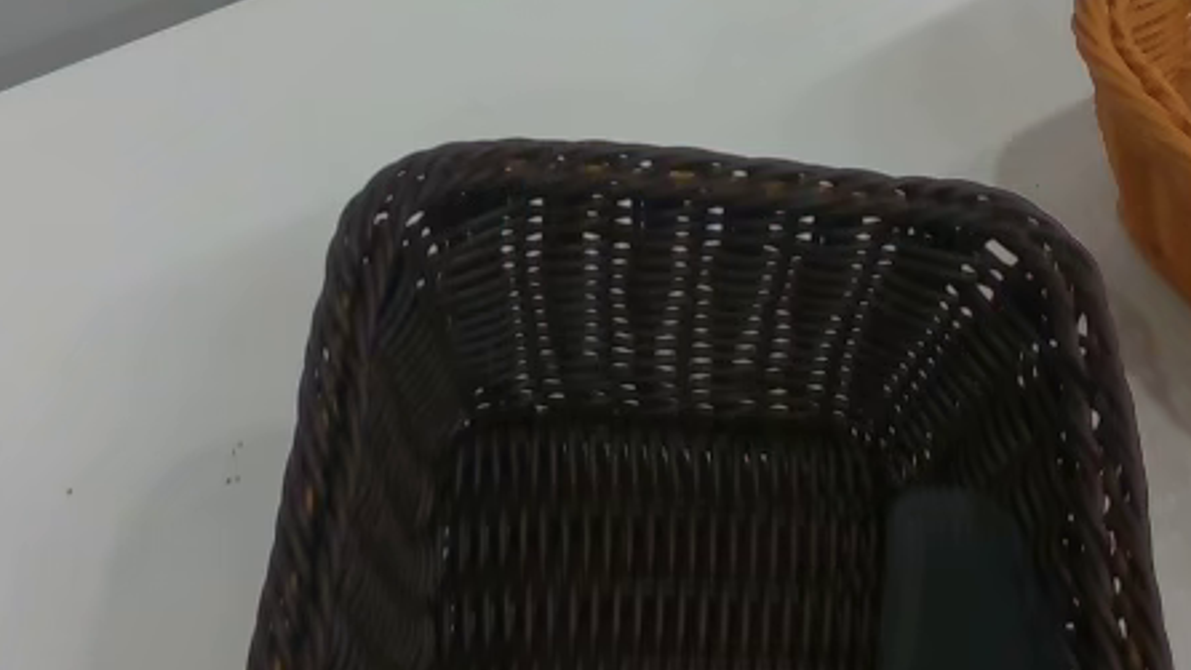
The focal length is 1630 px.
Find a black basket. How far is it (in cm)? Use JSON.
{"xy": [711, 521], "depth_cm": 48.9}
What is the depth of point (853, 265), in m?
0.464
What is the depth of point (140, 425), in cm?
51.4
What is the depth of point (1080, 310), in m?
0.432
